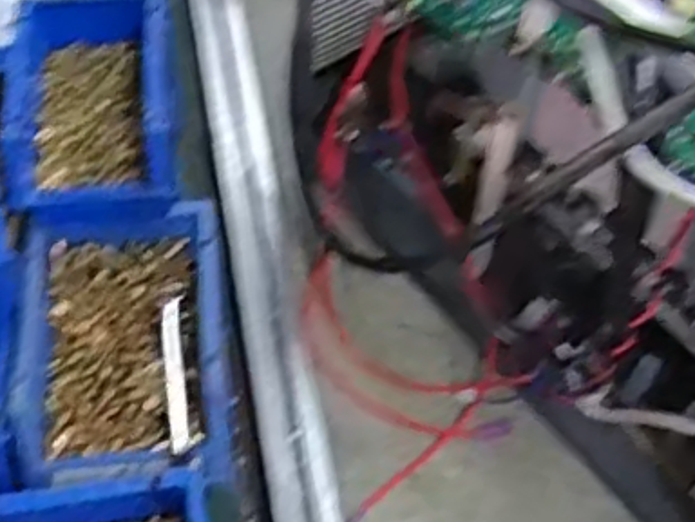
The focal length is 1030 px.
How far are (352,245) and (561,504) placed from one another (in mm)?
227

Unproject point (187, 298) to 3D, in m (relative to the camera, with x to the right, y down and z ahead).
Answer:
(-0.103, 0.024, 0.660)

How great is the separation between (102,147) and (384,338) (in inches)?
9.46

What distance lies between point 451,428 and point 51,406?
0.864 feet

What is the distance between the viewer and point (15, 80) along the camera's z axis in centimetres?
67.2

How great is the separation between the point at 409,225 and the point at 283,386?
0.152 metres

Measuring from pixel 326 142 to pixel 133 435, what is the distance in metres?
0.258

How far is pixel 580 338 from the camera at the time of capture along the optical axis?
0.722 m

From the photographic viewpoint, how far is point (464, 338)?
0.766m

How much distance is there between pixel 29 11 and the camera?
0.694 meters

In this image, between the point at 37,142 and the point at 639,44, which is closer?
the point at 639,44

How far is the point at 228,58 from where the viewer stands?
903 millimetres

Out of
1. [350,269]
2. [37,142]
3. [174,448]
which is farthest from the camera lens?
[350,269]

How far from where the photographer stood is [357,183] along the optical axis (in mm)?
785

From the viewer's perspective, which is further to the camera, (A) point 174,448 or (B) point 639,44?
(A) point 174,448

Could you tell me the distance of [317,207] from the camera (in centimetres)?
75.3

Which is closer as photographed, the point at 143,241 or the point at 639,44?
the point at 639,44

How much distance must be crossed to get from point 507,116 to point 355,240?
0.555 ft

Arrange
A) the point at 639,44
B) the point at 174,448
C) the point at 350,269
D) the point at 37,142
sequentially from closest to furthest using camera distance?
the point at 639,44 → the point at 174,448 → the point at 37,142 → the point at 350,269

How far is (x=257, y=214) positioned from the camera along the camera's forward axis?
2.657 feet

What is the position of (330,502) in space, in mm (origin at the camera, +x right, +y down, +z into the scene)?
(-11, 157, 673)

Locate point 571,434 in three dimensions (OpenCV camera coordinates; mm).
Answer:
(148, 114, 697)

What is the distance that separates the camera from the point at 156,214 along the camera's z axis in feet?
2.194
